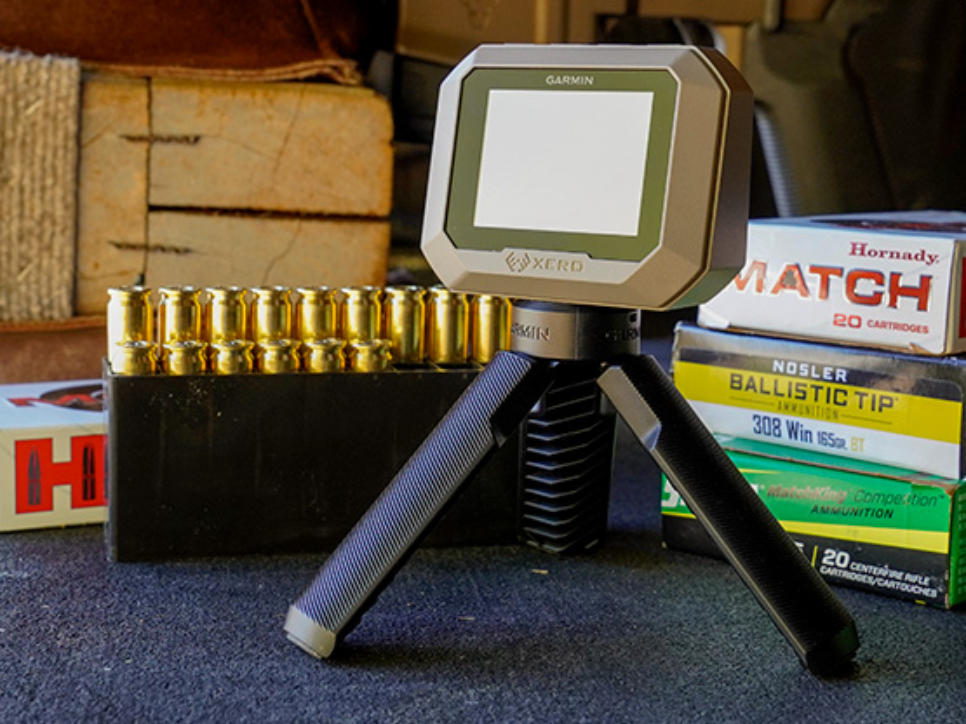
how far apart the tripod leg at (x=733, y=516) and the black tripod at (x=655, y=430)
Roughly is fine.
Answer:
3 centimetres
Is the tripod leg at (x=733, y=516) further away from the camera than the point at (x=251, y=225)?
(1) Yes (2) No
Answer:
2
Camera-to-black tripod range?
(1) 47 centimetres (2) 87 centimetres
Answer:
1
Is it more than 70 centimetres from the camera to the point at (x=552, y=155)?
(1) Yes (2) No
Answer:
2
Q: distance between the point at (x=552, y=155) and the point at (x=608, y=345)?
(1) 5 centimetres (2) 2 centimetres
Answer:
1
